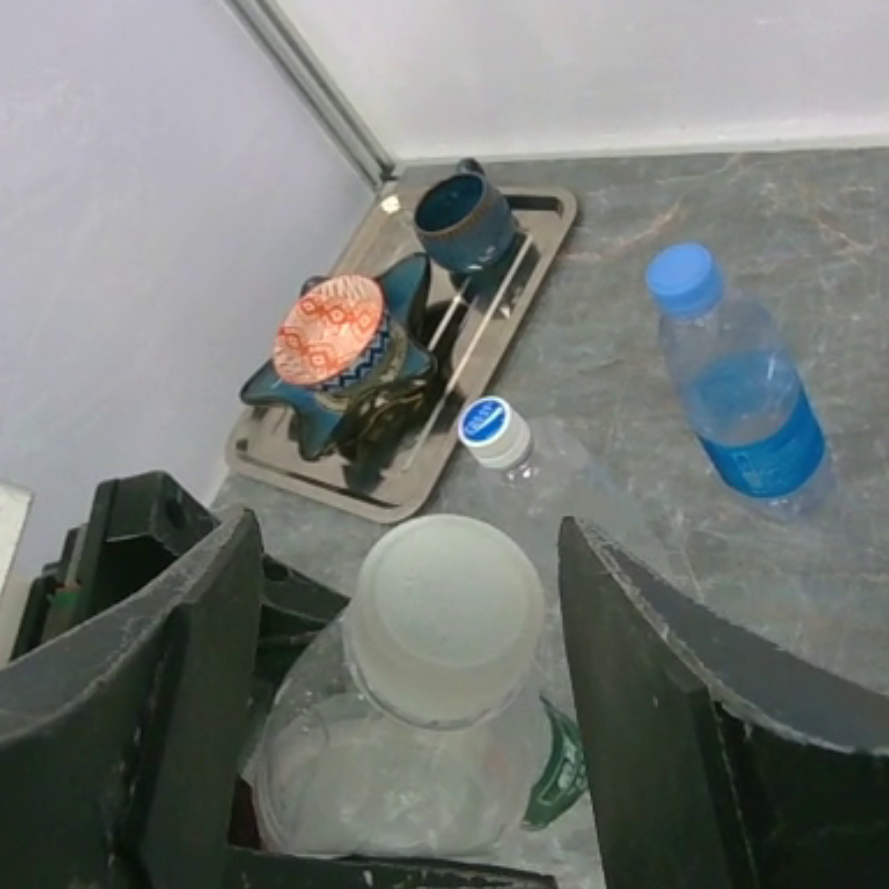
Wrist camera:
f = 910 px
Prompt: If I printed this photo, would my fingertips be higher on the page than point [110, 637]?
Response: Yes.

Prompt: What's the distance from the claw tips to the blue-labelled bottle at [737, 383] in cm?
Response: 35.2 centimetres from the fingertips.

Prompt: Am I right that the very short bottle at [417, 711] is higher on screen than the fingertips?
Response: No.

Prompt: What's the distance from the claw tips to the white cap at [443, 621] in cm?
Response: 1.6 centimetres from the fingertips.

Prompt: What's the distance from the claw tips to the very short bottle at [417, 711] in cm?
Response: 3.1 centimetres from the fingertips.

